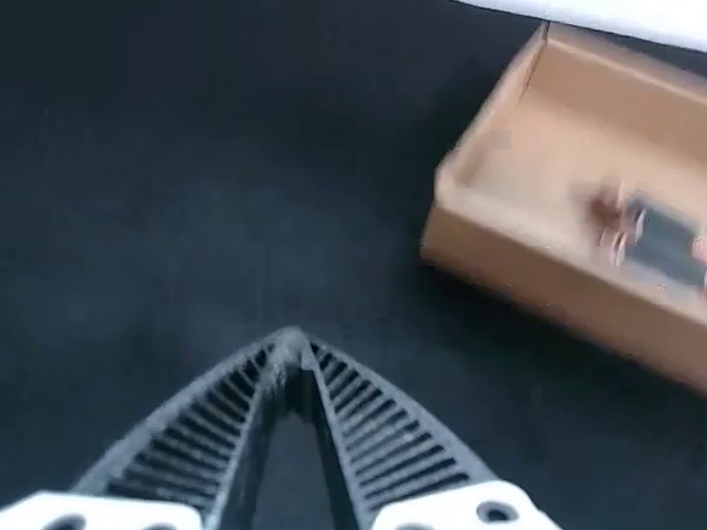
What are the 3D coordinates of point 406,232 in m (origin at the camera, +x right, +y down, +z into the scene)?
(0.025, -0.015, 0.254)

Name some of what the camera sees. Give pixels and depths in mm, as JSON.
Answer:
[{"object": "box", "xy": [538, 267], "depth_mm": 216}]

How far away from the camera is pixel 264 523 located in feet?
0.583

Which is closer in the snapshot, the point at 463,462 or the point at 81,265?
the point at 463,462

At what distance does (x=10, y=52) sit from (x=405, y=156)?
23.3 centimetres

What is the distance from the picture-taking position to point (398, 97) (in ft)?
1.023

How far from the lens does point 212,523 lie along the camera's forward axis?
76 mm

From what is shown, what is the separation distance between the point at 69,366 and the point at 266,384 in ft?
0.431

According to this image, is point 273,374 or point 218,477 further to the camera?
point 273,374

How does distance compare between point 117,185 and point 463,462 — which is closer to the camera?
point 463,462

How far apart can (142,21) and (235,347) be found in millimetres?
238

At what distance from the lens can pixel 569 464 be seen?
7.71 inches

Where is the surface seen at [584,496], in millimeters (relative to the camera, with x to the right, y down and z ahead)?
(80, 80, 189)

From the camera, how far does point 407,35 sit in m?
0.350

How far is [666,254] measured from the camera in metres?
0.251

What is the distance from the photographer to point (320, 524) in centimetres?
17.8

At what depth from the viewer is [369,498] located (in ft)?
0.270

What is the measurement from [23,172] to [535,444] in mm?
254
